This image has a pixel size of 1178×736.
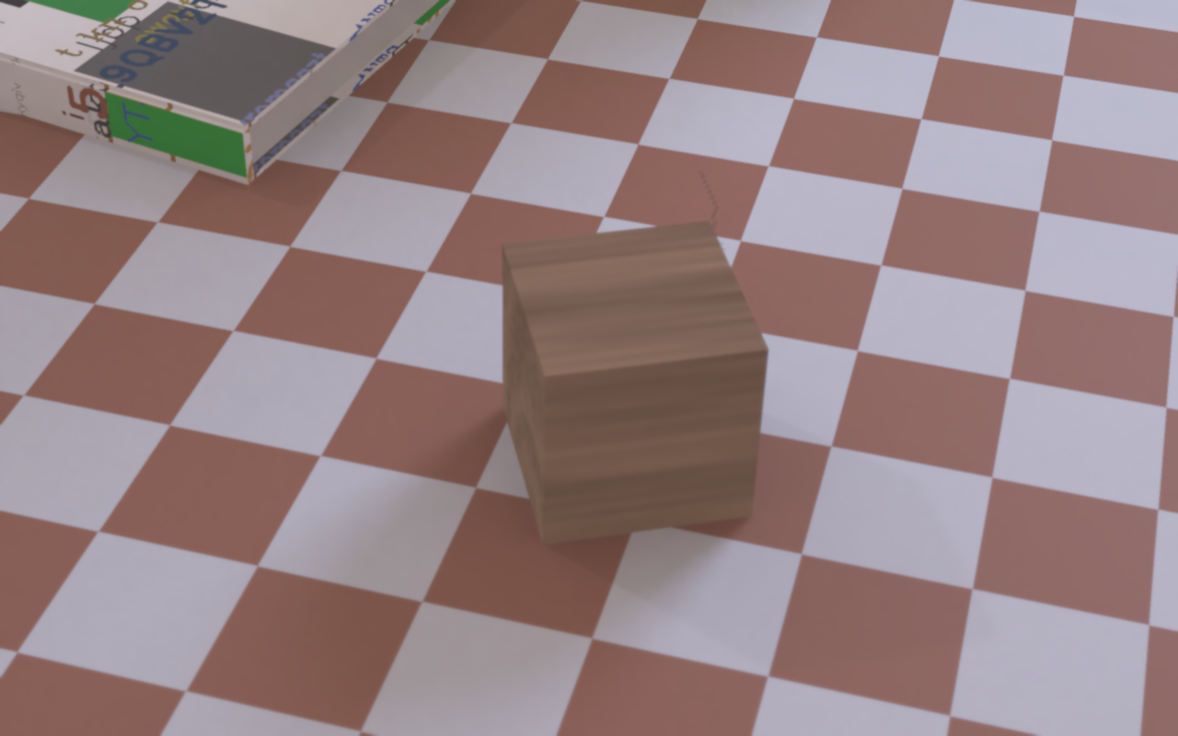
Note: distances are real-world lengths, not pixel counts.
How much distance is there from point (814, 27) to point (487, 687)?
188 millimetres

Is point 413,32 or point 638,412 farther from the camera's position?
point 413,32

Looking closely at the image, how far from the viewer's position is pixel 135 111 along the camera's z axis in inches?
14.27

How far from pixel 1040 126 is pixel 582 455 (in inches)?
5.67

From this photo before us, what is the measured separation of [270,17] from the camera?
383 millimetres

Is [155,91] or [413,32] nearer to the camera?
[155,91]

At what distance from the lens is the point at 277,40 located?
1.235ft

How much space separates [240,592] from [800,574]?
0.079 metres

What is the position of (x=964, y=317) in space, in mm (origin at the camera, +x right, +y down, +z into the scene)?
(62, -8, 335)

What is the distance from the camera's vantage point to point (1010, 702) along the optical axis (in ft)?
0.884

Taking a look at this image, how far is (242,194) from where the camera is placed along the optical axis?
35.8 cm

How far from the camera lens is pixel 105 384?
316 mm

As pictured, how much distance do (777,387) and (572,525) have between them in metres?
0.048

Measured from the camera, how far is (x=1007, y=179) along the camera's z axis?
0.367m

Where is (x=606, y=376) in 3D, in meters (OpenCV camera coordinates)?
(0.002, 0.001, 0.273)

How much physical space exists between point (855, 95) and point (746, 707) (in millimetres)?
158

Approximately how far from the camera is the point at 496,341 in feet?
1.073

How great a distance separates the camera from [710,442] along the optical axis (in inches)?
11.23

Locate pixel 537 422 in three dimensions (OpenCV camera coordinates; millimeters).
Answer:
(-7, 8, 282)

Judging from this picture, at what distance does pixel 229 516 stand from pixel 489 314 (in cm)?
6.1

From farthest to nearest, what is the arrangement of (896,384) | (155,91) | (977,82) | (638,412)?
(977,82) > (155,91) > (896,384) > (638,412)

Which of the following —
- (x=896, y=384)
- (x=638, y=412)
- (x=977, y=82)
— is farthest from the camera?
(x=977, y=82)
